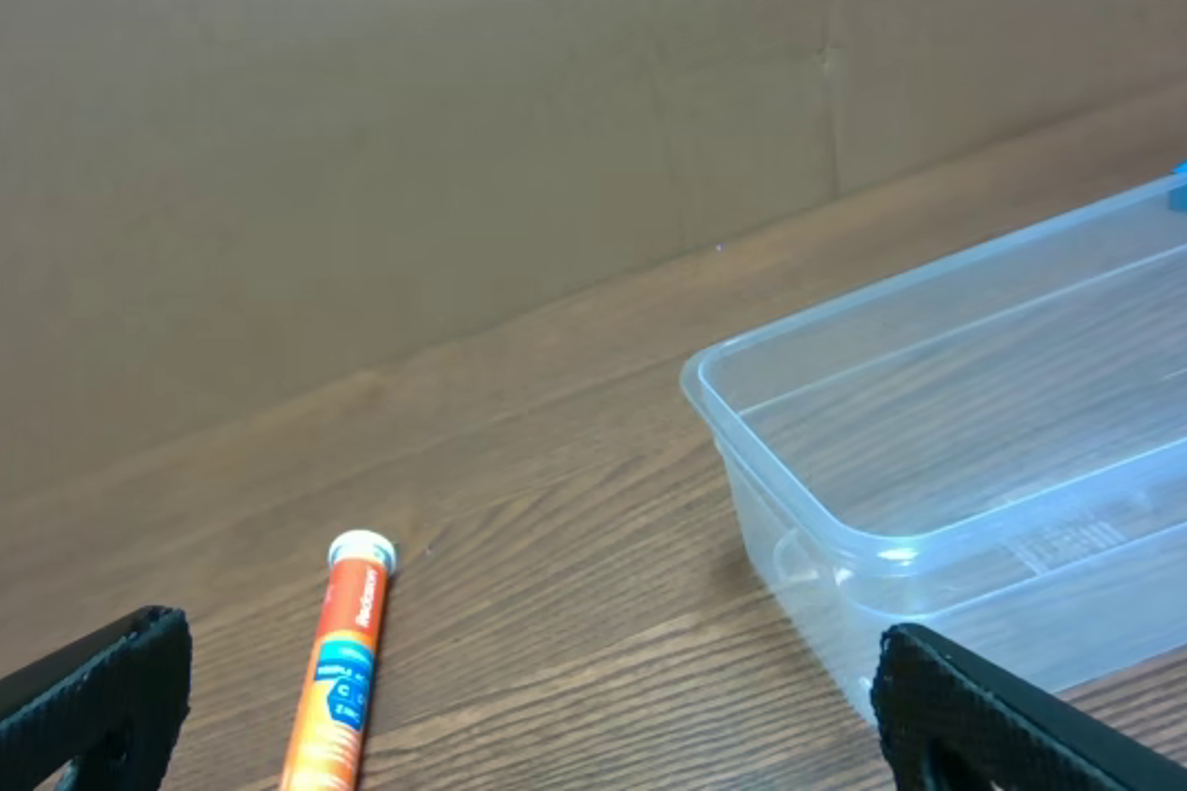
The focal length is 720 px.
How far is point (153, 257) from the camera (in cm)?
54.9
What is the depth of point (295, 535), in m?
0.440
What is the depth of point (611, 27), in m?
0.539
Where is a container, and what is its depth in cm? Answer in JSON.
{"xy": [973, 418], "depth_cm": 33.7}
